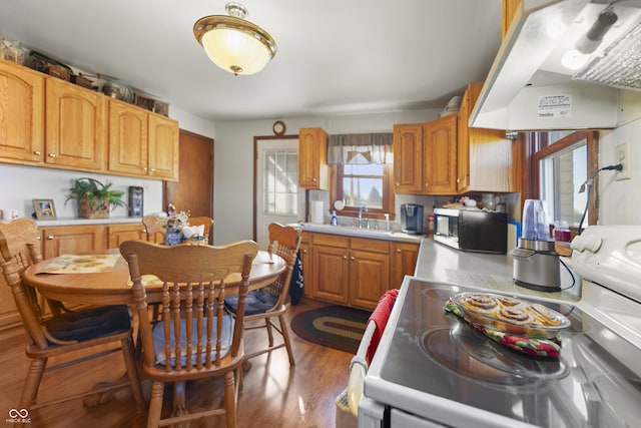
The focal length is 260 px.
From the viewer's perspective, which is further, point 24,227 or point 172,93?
point 172,93

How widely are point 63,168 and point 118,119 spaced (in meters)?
0.70

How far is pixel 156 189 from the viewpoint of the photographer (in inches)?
136

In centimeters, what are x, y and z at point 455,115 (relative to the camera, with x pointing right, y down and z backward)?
(129, -94, -250)

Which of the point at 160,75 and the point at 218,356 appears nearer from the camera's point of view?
the point at 218,356

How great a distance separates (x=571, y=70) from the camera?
0.76m

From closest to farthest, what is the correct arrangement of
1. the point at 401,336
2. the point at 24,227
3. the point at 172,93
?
the point at 401,336
the point at 24,227
the point at 172,93

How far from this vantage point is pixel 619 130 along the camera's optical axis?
91 cm

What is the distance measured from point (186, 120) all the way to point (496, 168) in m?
3.91

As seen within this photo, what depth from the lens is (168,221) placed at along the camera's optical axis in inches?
73.2

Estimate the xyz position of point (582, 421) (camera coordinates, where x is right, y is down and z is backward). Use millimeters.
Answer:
(373, 295, -373)

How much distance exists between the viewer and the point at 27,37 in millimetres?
2145

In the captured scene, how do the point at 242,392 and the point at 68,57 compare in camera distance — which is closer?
the point at 242,392

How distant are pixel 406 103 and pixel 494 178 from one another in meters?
1.64

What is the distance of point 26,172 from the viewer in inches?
93.3

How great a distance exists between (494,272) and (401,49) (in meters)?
1.82

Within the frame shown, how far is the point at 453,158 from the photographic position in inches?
99.7

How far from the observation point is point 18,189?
2.32 m

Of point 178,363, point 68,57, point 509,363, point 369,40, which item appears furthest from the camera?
point 68,57

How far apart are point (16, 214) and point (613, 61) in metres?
3.78

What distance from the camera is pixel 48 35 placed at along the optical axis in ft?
6.90

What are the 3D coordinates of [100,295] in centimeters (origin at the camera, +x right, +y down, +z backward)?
(-93, 34, -111)

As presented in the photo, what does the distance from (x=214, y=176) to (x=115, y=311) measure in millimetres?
3134
